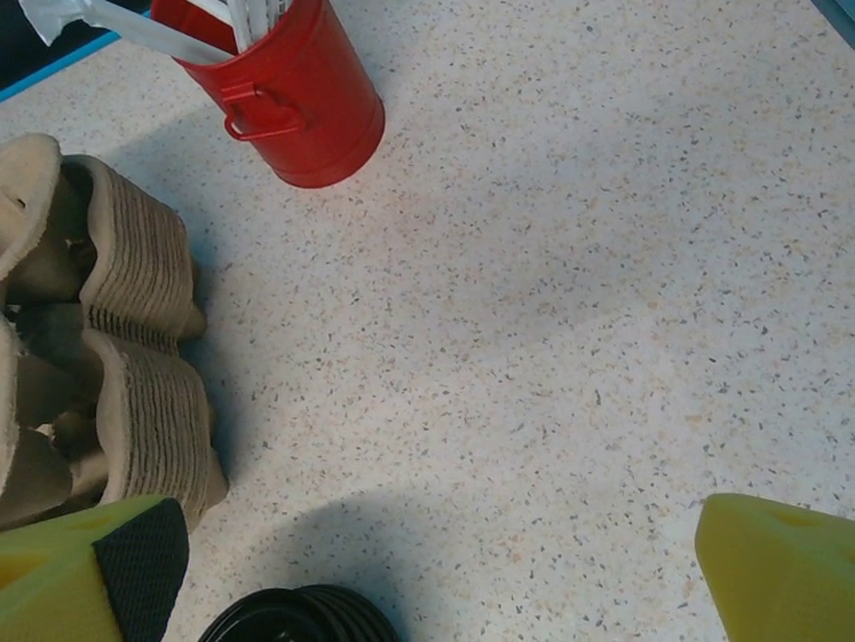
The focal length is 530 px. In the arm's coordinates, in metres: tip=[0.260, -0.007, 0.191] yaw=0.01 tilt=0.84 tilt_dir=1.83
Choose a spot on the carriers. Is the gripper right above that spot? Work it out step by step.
Carriers: pixel (127, 361)
Where the gripper would land: (534, 518)
Gap right in the picture ≈ -0.168 m
Gap up in the picture ≈ 0.067 m
Picture right, in the arm's axes = (cos(yaw), sin(yaw)) = (cos(0.01), sin(0.01)) = (1.000, 0.010)
Picture up, in the arm's axes = (-sin(yaw), cos(yaw)) = (-0.010, 1.000)
Move = gap right * picture right + gap up * picture up = -0.168 * (1.000, 0.010) + 0.067 * (-0.010, 1.000) = (-0.169, 0.065) m
New position = tip + move = (0.260, -0.007) + (-0.169, 0.065) = (0.091, 0.058) m
Distance to move = sqrt((-0.169)^2 + 0.065^2) = 0.181 m
Lined up (within 0.02 m)? 0.181 >= 0.02, so no
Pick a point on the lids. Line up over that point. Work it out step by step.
Lids: pixel (301, 619)
Where the gripper would land: (534, 518)
Gap right in the picture ≈ -0.089 m
Gap up in the picture ≈ -0.039 m
Picture right, in the arm's axes = (cos(yaw), sin(yaw)) = (cos(0.01), sin(0.01)) = (1.000, 0.010)
Picture up, in the arm's axes = (-sin(yaw), cos(yaw)) = (-0.010, 1.000)
Move = gap right * picture right + gap up * picture up = -0.089 * (1.000, 0.010) + (-0.039) * (-0.010, 1.000) = (-0.089, -0.040) m
New position = tip + move = (0.260, -0.007) + (-0.089, -0.040) = (0.171, -0.047) m
Distance to move = sqrt((-0.089)^2 + (-0.040)^2) = 0.098 m
Lined up before the move (within 0.02 m)? 0.098 >= 0.02, so no
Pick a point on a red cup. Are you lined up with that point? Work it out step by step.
Red cup: pixel (294, 100)
Where the gripper would land: (534, 518)
Gap right in the picture ≈ -0.106 m
Gap up in the picture ≈ 0.214 m
Picture right, in the arm's axes = (cos(yaw), sin(yaw)) = (cos(0.01), sin(0.01)) = (1.000, 0.010)
Picture up, in the arm's axes = (-sin(yaw), cos(yaw)) = (-0.010, 1.000)
Move = gap right * picture right + gap up * picture up = -0.106 * (1.000, 0.010) + 0.214 * (-0.010, 1.000) = (-0.108, 0.213) m
New position = tip + move = (0.260, -0.007) + (-0.108, 0.213) = (0.152, 0.206) m
Distance to move = sqrt((-0.108)^2 + 0.213^2) = 0.239 m
Lined up (within 0.02 m)? 0.239 >= 0.02, so no
